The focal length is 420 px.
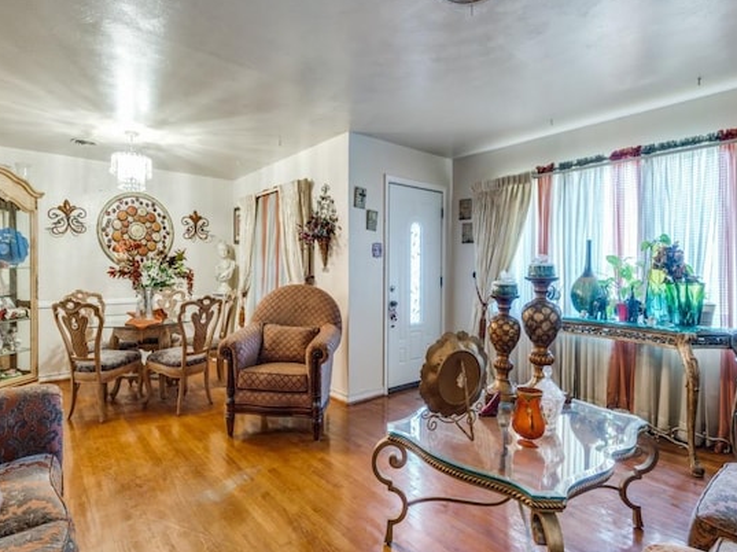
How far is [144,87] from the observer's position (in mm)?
2785

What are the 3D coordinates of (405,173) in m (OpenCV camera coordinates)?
(0.37, -1.06, 4.39)

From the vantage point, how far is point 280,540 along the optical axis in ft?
6.33

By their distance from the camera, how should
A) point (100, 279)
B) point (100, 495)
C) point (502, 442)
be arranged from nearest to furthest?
point (502, 442), point (100, 495), point (100, 279)

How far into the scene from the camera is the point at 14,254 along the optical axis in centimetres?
393

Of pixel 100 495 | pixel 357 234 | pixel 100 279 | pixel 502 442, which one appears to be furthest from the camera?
pixel 100 279

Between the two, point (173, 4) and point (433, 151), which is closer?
point (173, 4)

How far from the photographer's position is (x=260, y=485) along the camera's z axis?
2421 mm

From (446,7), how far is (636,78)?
1.64 m

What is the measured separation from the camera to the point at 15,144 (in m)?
4.05

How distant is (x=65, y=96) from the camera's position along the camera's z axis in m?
2.90

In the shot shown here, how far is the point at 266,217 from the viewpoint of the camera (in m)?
5.09

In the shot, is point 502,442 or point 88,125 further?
point 88,125

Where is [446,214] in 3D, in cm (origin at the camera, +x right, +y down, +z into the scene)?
(87, -69, 482)

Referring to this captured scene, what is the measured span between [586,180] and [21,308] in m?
5.47

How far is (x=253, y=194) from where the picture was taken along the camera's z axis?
207 inches

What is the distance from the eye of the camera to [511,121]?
366 centimetres

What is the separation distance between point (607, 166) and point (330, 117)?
2.33 m

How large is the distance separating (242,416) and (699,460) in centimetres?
334

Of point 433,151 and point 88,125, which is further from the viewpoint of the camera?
point 433,151

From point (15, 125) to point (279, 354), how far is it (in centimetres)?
303

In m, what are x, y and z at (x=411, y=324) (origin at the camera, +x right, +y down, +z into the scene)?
(0.44, 0.52, 4.50)

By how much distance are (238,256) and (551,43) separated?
179 inches
